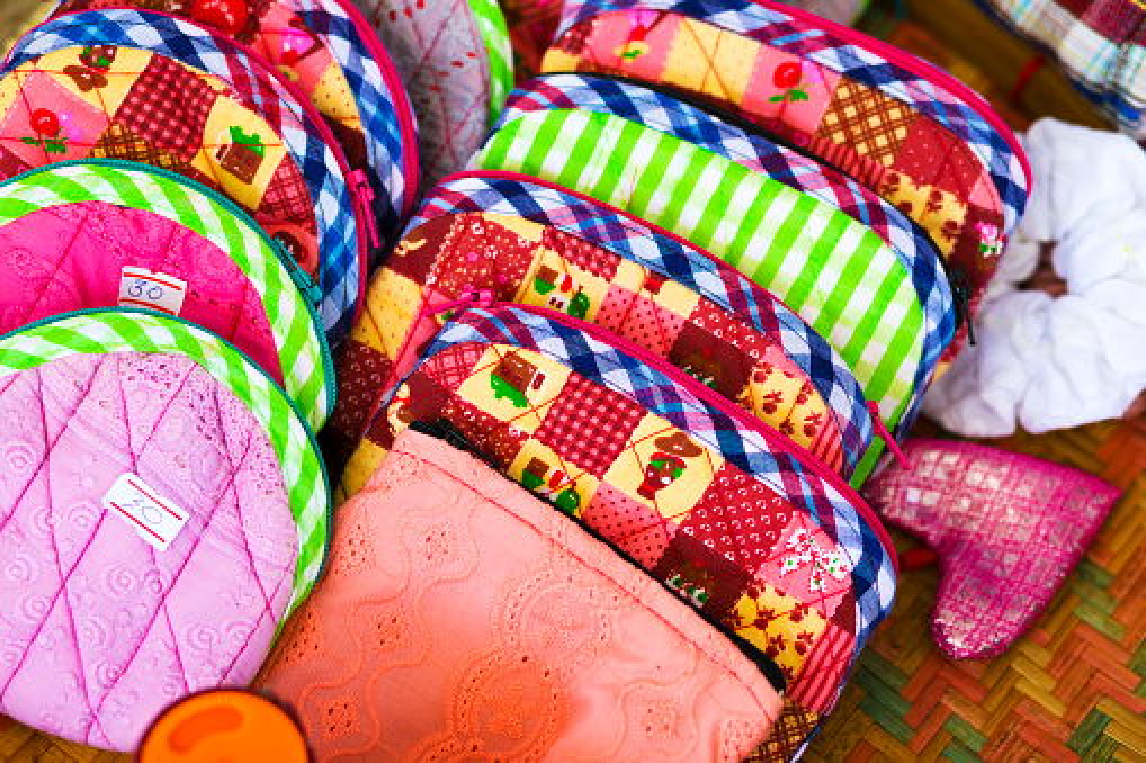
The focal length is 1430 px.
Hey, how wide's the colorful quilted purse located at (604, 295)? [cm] 14.8
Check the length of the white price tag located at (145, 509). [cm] 2.3
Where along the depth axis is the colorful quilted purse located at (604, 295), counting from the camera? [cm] 44.6
